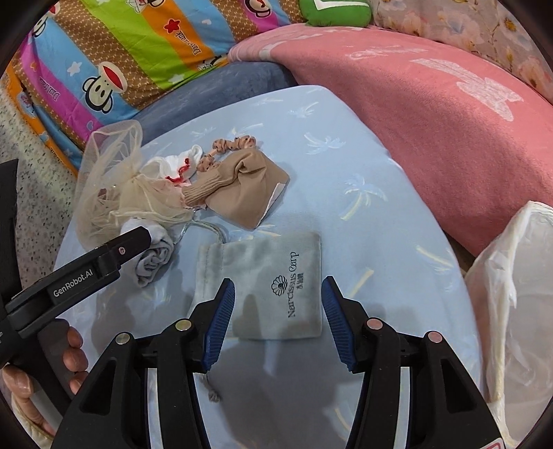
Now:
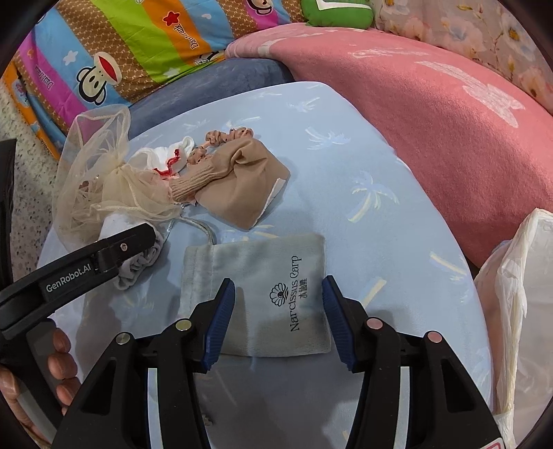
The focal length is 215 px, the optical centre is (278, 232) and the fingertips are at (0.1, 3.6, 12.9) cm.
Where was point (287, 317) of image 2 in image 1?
[285, 305]
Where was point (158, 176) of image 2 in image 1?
[170, 183]
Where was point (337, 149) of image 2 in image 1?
[332, 153]
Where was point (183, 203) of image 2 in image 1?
[195, 207]
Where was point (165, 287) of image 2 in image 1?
[181, 282]
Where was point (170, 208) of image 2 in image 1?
[183, 212]
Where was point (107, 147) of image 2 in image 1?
[122, 158]
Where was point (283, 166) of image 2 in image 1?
[283, 171]
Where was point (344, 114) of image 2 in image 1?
[340, 118]
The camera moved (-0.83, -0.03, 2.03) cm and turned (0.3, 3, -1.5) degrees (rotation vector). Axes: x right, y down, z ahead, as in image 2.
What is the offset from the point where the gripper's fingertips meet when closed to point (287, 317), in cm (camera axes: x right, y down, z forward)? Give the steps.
Match in image 1: (285, 305)
Lens distortion: small
Without the rotation = (285, 305) rotated by (-0.3, -3, 1.5) degrees = (272, 306)
Parallax in x = 272 - 287 = -15 px
Pixels from centre = 272 - 278 = -6 px
Depth = (focal length * move right - pixels from centre * move ahead) / parallax = (215 * (-0.83) - (-6) * 2.03) / (-15) = (-178.45 - (-12.18)) / (-15) = -166.27 / (-15) = 11.1 cm
Right of the camera ≈ 0.5 cm
Down from the camera ≈ 4.7 cm
From the fingertips = (right, down, depth) - fingertips = (0.5, 4.7, 11.1) - (0.1, 3.6, 12.9) = (0.4, 1.1, -1.8) cm
If I closed now, would that point be between the fingertips? yes
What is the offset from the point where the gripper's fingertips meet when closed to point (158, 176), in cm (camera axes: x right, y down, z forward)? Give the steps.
Match in image 1: (170, 183)
Lens distortion: too large to triangulate
Depth ≈ 17.7 cm
Right of the camera ≈ -11.4 cm
Down from the camera ≈ -5.4 cm
From the fingertips = (right, down, depth) - fingertips = (-11.4, -5.4, 17.7) - (0.1, 3.6, 12.9) = (-11.5, -9.0, 4.8) cm
If I closed now, would that point be between the fingertips? no
